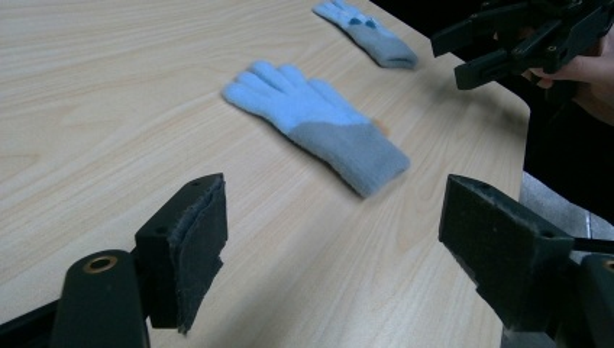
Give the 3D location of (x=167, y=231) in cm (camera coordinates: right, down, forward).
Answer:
(-2.9, 1.2, 6.6)

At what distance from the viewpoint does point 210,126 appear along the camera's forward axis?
19.3 centimetres

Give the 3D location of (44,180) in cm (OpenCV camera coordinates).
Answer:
(-11.7, 0.3, 13.9)

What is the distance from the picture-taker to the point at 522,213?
73 millimetres

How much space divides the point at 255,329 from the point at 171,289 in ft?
0.243

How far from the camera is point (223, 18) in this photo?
282 mm

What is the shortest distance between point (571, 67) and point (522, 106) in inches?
5.16

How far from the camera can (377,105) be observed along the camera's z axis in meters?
0.276

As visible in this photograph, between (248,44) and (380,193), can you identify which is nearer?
(380,193)

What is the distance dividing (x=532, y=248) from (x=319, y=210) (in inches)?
4.75

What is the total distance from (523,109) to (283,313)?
40.3 centimetres

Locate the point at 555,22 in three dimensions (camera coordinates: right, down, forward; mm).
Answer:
(199, -120, 248)

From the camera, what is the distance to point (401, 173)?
8.96 inches

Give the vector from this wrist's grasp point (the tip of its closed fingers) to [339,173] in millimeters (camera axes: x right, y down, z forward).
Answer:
(10, -7, 79)

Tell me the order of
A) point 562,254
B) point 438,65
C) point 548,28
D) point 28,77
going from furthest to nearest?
point 438,65 > point 548,28 > point 28,77 > point 562,254

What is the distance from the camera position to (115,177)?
15.1 cm

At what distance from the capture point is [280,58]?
27.1 centimetres

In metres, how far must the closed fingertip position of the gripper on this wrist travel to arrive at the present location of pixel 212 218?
0.046

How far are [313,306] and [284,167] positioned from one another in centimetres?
8.3

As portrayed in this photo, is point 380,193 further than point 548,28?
No

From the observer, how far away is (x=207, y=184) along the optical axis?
87 mm

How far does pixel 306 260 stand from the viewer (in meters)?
0.157

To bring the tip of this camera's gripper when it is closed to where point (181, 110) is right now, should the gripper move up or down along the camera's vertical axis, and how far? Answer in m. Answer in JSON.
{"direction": "up", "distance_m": 0.045}

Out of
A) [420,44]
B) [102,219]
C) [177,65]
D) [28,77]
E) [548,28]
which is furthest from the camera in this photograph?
[420,44]

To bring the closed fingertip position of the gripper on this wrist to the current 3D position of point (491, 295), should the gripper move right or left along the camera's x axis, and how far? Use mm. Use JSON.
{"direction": "right", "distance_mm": 36}

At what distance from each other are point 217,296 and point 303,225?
5.7 cm
